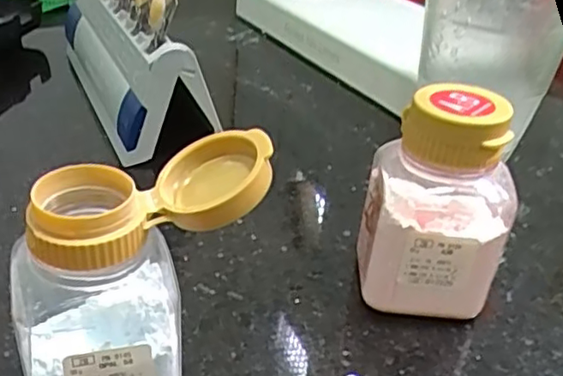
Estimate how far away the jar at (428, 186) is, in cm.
20.6
